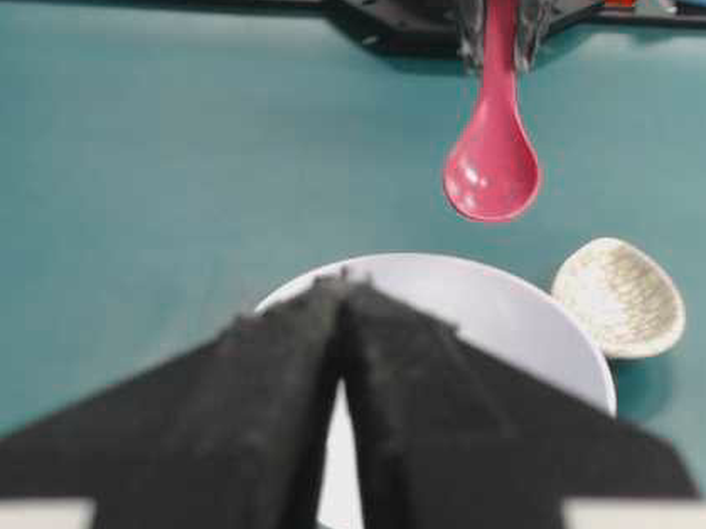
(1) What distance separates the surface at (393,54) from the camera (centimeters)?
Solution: approx. 68 centimeters
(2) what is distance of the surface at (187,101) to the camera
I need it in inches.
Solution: approx. 25 inches
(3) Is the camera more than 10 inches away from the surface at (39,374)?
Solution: yes
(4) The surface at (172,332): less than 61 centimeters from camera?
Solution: yes
